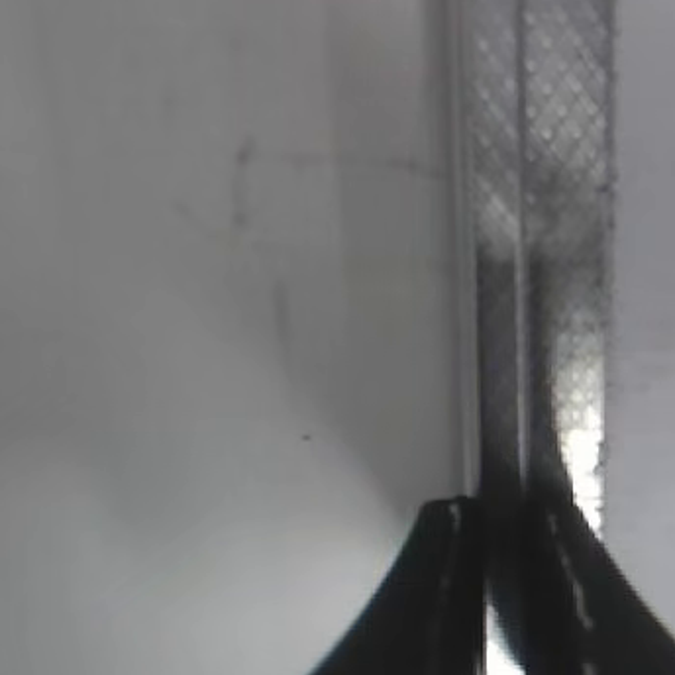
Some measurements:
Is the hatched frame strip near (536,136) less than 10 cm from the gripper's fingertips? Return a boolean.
True
